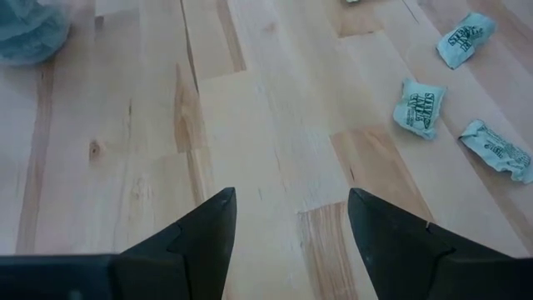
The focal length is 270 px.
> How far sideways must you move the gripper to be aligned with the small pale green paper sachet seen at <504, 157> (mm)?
It's 147 mm to the right.
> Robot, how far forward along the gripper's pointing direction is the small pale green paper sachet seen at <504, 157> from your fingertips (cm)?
I'd say 7.0 cm.
